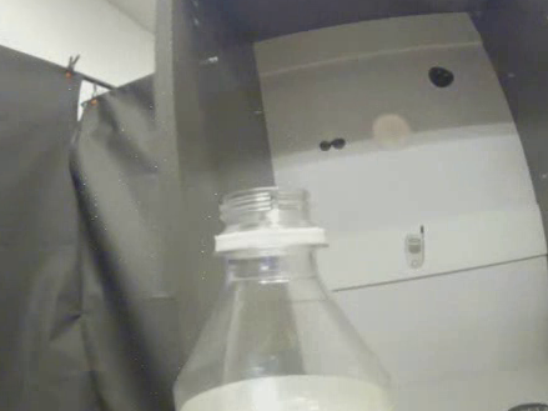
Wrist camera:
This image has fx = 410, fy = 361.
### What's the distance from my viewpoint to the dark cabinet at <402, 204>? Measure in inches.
14.6 inches, roughly.

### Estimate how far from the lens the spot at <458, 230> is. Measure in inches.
Somewhere near 13.8 inches.

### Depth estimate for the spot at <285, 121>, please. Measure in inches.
It's roughly 16.6 inches from the lens.

